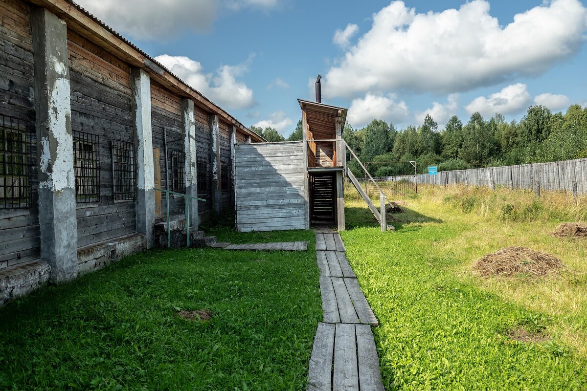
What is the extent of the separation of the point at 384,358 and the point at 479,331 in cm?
132

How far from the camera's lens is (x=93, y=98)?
6406mm

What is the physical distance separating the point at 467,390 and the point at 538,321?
1.88 metres

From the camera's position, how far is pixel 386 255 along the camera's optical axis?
24.1 ft

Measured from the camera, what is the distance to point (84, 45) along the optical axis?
20.2 feet

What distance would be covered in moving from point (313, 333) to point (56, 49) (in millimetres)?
5645

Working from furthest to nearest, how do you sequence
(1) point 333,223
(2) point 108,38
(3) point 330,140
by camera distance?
(1) point 333,223
(3) point 330,140
(2) point 108,38

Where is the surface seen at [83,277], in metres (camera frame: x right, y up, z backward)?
(-3.43, -1.34, -5.42)

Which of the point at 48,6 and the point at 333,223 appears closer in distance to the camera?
the point at 48,6

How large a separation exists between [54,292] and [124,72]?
5124 mm

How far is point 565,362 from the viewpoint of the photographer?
10.1 ft

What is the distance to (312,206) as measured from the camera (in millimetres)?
17016

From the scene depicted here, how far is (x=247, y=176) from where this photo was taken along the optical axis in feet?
38.2

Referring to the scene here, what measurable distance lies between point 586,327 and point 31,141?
24.8 ft

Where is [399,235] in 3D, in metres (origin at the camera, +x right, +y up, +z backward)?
(3.12, -1.19, -9.78)

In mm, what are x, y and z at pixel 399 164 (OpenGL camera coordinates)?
(17347, 5064, -54156)

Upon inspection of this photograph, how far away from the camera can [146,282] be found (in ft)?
16.7

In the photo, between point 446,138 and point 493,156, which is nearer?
point 493,156

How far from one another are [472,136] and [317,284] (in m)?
60.9

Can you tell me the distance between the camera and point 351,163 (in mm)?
56594

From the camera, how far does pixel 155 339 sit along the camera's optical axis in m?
3.37

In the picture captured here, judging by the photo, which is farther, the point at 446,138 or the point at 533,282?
the point at 446,138

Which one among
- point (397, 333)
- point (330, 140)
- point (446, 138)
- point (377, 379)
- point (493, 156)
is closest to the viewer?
point (377, 379)
